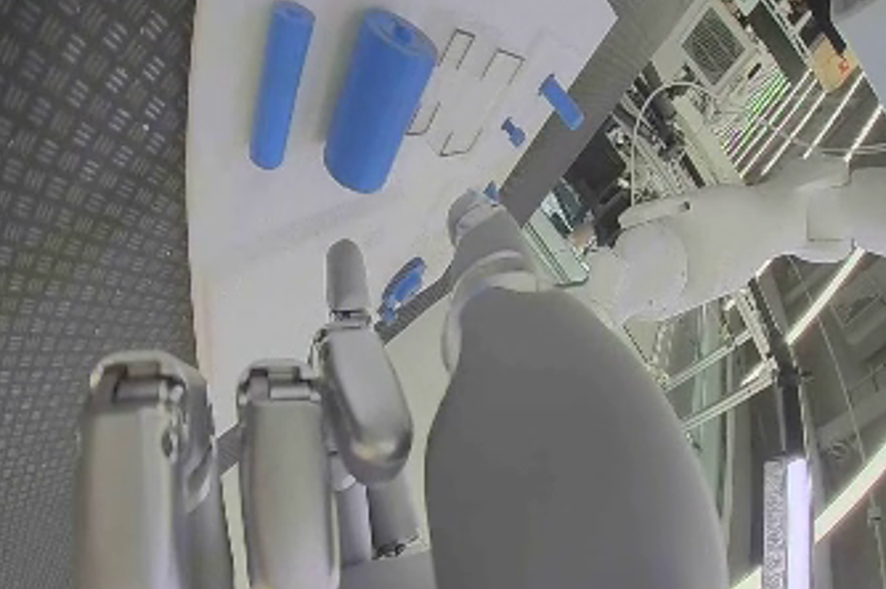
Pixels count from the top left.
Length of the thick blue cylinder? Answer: 6.2cm
